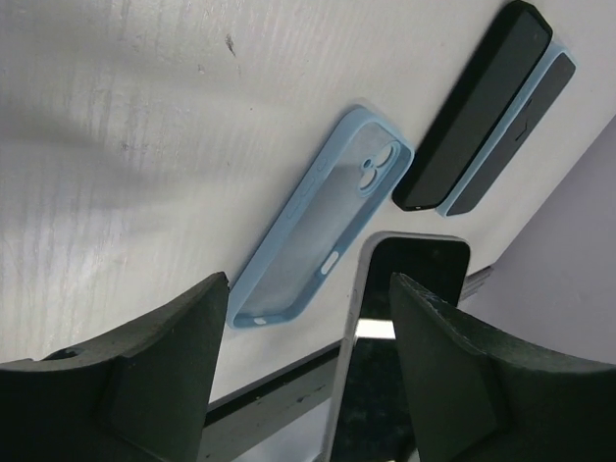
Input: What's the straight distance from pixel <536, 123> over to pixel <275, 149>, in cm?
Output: 30.4 cm
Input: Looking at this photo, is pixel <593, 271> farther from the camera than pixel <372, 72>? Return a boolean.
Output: true
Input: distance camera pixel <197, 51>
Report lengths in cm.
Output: The camera is 12.7 cm from pixel <197, 51>.
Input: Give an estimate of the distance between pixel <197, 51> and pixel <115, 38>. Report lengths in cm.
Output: The distance is about 2.6 cm.
